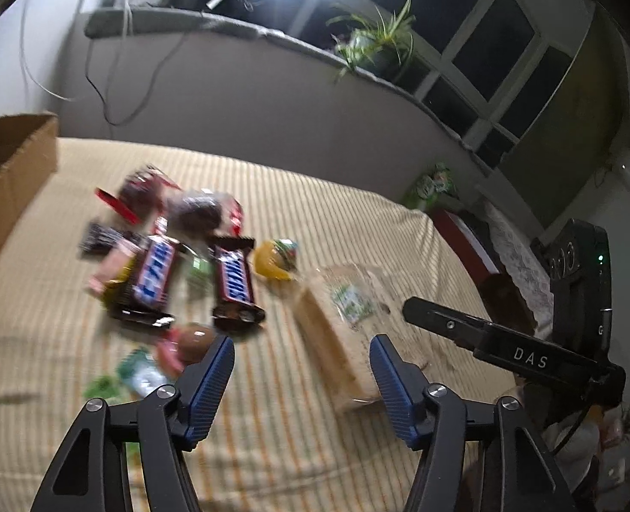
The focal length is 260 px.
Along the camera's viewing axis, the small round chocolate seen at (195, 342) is 14.2 centimetres out.
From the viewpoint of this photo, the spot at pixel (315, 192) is 36.0 centimetres away.
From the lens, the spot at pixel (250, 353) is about 16.9 centimetres away.
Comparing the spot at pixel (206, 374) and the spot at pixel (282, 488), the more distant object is the spot at pixel (282, 488).
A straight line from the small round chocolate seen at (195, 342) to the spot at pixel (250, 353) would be 4.2 centimetres long.
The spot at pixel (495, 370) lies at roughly 29.1 centimetres from the camera.
